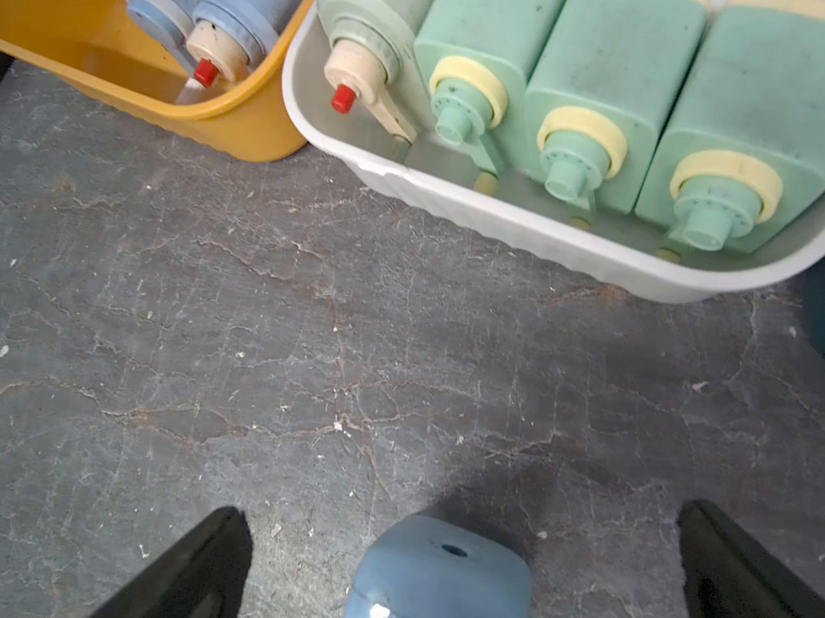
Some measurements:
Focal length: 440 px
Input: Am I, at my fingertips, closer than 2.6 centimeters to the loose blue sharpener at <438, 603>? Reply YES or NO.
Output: NO
